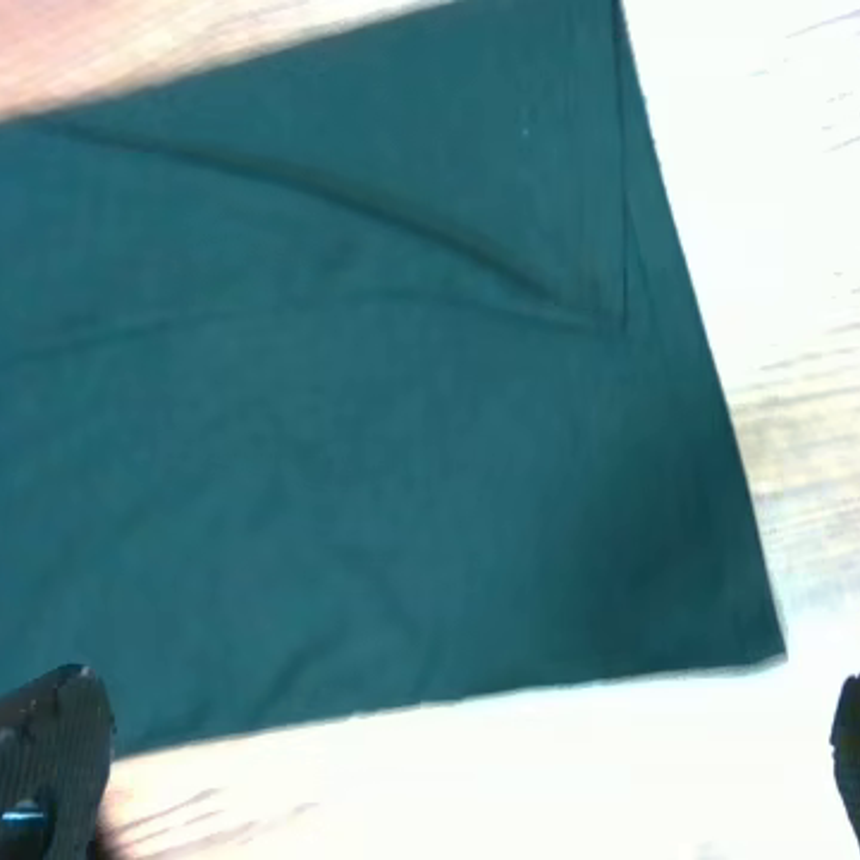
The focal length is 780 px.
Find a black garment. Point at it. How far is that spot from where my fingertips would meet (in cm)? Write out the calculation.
Where the fingertips would meet: at (469, 711), depth ≈ 9.5 cm
Black garment: at (220, 409), depth ≈ 40.3 cm
Forward = object depth − fingertip depth = 40.3 − 9.5 = 30.8 cm
Right of the fingertips ≈ -13.0 cm
Down from the fingertips ≈ -4.4 cm
Straight-line distance = √(forward² + right² + down²) = √(30.8² + (-13.0)² + (-4.4)²) = 33.7 cm
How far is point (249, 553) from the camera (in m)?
0.409
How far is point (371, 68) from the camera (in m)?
0.367
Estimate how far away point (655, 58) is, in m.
0.342
